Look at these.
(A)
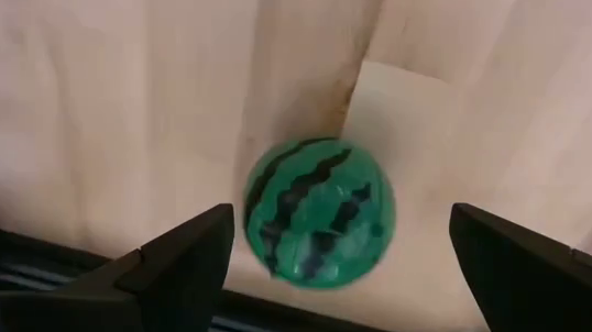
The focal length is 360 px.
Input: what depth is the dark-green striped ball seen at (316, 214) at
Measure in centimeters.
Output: I'd estimate 11.7 centimetres.
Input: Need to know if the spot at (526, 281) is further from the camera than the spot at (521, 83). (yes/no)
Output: no
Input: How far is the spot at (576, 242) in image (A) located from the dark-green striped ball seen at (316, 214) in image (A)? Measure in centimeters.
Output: roughly 14.8 centimetres
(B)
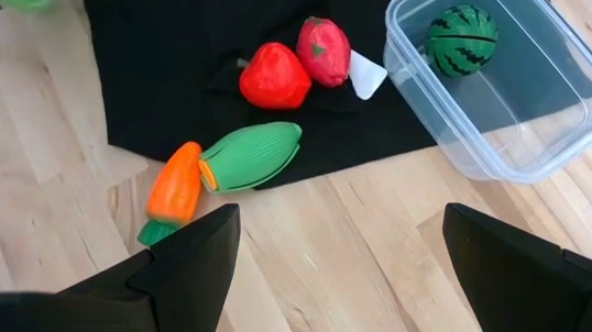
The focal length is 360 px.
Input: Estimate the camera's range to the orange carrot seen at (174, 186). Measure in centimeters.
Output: About 29.0 centimetres from the camera.
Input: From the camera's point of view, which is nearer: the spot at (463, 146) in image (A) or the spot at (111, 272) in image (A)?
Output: The spot at (111, 272) in image (A), it seems.
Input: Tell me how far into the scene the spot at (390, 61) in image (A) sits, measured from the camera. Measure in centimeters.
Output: Approximately 14.0 centimetres.
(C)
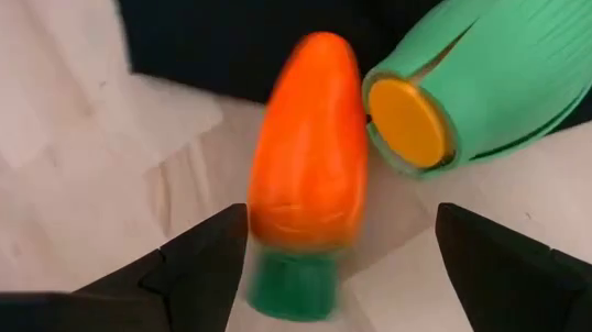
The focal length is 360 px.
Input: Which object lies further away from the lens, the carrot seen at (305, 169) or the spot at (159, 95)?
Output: I'd go with the spot at (159, 95).
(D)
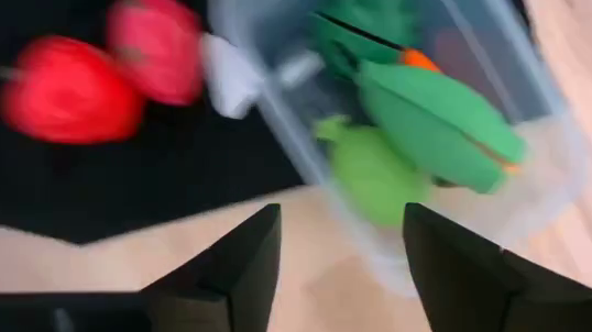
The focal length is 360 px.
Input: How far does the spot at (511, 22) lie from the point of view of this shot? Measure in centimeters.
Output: Around 16.8 centimetres.
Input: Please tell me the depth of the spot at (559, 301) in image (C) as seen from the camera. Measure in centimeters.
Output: 6.0 centimetres.
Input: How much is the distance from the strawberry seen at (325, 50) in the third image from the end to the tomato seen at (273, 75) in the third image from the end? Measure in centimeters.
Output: 5.1 centimetres or so.
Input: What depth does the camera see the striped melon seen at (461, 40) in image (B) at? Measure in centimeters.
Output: Roughly 28.6 centimetres from the viewpoint.
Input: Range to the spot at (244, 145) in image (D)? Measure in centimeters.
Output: Roughly 24.0 centimetres from the viewpoint.
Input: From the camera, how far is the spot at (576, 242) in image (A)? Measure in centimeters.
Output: 17.3 centimetres, roughly.
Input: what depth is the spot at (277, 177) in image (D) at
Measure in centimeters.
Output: The spot at (277, 177) in image (D) sits about 24.3 centimetres away.
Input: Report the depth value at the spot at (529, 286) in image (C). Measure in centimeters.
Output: Close to 6.7 centimetres.
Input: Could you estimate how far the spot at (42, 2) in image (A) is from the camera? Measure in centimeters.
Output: That's 15.0 centimetres.
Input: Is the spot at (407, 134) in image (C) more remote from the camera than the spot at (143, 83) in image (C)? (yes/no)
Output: no
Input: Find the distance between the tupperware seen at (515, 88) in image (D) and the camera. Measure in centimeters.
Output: Roughly 18.6 centimetres from the viewpoint.
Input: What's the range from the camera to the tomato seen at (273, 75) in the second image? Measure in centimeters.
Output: Roughly 29.2 centimetres from the viewpoint.
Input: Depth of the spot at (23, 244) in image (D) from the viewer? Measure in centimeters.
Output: Roughly 23.7 centimetres.
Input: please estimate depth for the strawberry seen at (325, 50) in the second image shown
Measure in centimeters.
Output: The depth is 30.1 centimetres.
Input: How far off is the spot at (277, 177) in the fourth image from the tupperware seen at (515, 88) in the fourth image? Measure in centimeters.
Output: Somewhere around 15.2 centimetres.
